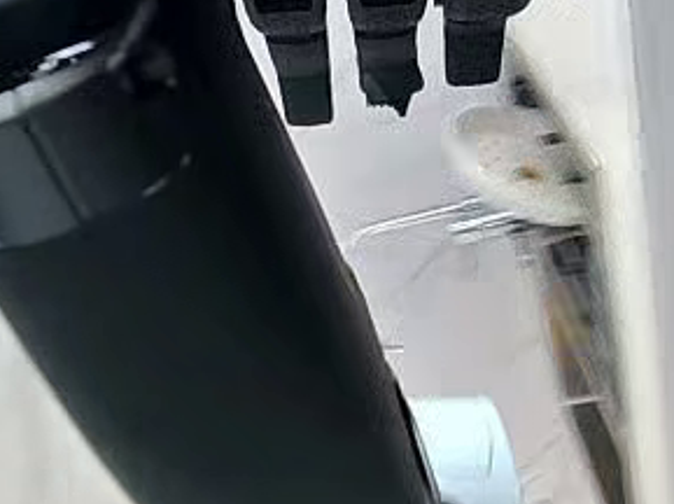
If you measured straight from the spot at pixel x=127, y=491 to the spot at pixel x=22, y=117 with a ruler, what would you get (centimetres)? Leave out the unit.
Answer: 4.9
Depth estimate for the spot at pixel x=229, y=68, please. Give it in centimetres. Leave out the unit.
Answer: 6.9
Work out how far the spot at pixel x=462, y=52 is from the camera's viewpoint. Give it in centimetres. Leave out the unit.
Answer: 16.1
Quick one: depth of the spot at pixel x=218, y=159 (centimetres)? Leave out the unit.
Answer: 6.8
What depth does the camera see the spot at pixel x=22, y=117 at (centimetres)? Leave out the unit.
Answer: 5.7
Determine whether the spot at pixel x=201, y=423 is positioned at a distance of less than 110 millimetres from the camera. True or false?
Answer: True
